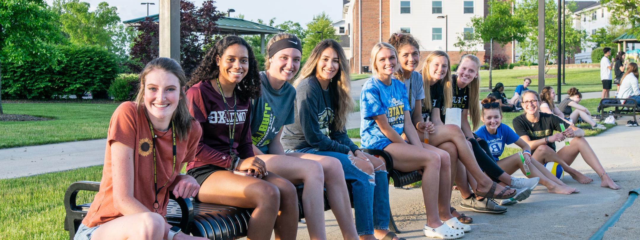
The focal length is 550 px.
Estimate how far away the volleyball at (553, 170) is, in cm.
650.4
